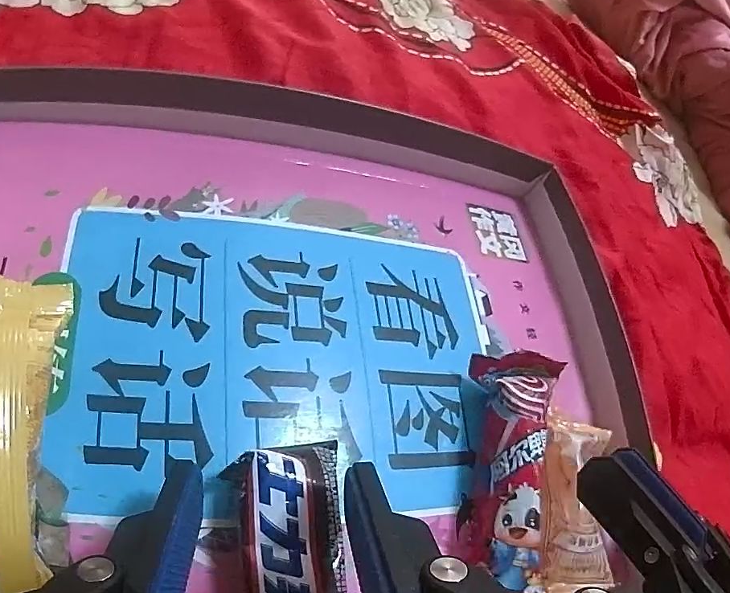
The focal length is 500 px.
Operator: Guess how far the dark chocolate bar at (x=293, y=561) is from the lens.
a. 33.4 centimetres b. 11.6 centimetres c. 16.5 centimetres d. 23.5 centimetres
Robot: b
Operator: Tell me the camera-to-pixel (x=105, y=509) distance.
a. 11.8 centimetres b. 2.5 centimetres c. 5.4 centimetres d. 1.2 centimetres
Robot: a
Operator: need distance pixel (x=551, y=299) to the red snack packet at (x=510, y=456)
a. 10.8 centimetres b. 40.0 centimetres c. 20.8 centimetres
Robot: a
